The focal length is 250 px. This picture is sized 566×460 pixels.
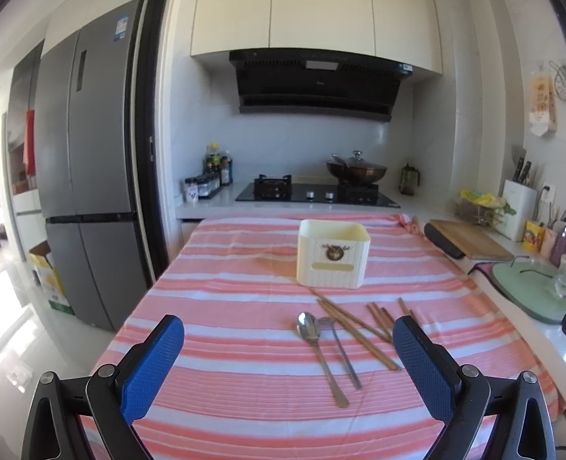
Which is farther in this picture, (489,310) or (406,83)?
(406,83)

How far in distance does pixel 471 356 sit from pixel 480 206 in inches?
31.73

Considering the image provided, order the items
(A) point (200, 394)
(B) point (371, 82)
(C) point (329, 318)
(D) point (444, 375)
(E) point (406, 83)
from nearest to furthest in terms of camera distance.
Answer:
(D) point (444, 375)
(A) point (200, 394)
(C) point (329, 318)
(B) point (371, 82)
(E) point (406, 83)

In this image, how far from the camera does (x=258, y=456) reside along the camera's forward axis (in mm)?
201

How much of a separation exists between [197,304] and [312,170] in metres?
1.198

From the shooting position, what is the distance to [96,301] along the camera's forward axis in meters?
1.152

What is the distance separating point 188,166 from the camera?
111.9 centimetres

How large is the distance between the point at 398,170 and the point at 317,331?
1372mm

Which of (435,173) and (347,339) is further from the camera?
(435,173)

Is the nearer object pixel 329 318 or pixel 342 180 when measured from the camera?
pixel 329 318

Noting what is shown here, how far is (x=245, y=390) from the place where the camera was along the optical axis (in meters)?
0.305

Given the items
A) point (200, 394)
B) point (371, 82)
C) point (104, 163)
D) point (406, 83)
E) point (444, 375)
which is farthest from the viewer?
point (406, 83)

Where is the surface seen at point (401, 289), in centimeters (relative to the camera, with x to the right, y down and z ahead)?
(29.4, 14.5, 55.1)

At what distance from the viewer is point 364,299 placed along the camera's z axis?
52.1 centimetres

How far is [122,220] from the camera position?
962 mm

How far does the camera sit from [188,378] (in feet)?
1.032

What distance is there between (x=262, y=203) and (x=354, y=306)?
0.662 meters

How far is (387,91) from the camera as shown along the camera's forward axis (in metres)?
1.141

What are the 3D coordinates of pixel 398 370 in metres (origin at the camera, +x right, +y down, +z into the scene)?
(0.190, 0.227, 0.327)

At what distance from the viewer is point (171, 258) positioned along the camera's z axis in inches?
39.71

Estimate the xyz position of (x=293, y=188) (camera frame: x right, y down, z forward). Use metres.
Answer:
(0.056, -0.223, 1.325)

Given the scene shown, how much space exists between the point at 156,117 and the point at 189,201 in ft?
1.333

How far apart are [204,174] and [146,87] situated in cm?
57.5
